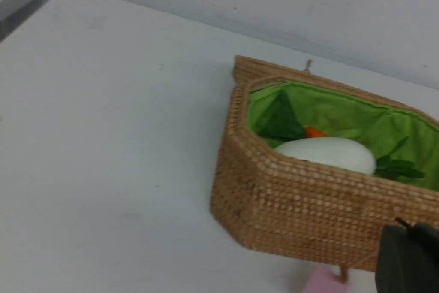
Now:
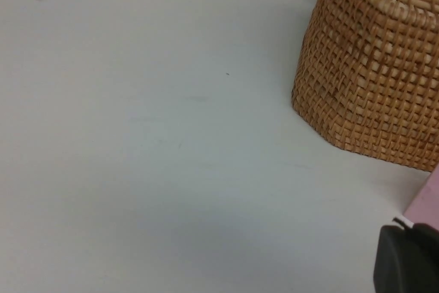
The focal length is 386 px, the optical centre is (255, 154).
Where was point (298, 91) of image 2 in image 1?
[214, 202]
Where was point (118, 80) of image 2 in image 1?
[68, 207]
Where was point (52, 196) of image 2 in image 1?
out of view
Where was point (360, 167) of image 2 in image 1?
[262, 266]
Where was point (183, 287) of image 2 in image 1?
out of view
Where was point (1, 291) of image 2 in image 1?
out of view
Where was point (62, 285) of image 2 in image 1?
out of view
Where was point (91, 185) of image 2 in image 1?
out of view
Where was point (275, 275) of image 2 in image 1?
out of view
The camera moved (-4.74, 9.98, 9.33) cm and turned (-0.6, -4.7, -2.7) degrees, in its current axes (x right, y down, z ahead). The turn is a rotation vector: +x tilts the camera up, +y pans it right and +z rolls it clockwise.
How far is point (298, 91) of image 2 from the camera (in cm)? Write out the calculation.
Same point in image 1: (214, 202)
Lens distortion: small
Without the rotation = (214, 202) rotated by (0.6, 4.7, 2.7) degrees = (244, 196)
Parallax in y = 196 - 91 = 105 px
Pixels from centre = 196 - 154 = 42 px
Depth = (focal length * move down - pixels from centre * move ahead) / parallax = (386 * 9.98 - 42 * 9.33) / 105 = (3852.28 - 391.86) / 105 = 3460.42 / 105 = 33.0 cm
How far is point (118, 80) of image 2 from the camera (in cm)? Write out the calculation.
Same point in image 1: (68, 207)
Lens distortion: small
Without the rotation = (68, 207) rotated by (0.6, 4.7, 2.7) degrees = (104, 193)
Parallax in y = 193 - 80 = 113 px
Pixels from centre = 193 - 154 = 39 px
Depth = (focal length * move down - pixels from centre * move ahead) / parallax = (386 * 9.98 - 39 * 9.33) / 113 = (3852.28 - 363.87) / 113 = 3488.41 / 113 = 30.9 cm
